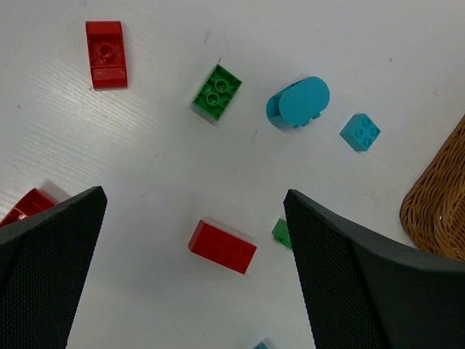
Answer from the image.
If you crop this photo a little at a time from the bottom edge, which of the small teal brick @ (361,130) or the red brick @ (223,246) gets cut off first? the red brick
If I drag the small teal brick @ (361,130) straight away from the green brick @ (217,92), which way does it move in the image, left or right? right
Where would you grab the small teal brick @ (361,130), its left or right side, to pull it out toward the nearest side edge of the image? right
